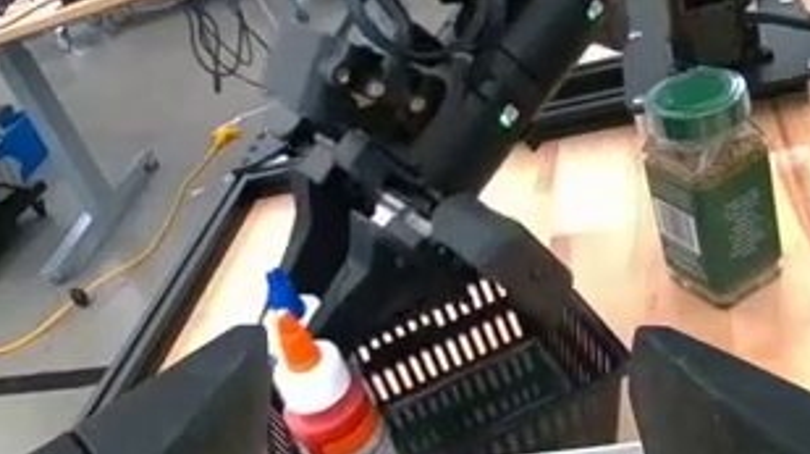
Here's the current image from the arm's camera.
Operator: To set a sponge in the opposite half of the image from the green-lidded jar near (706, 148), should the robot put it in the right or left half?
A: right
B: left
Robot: B
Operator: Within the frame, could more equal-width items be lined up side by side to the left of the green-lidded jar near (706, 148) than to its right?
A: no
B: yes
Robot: B
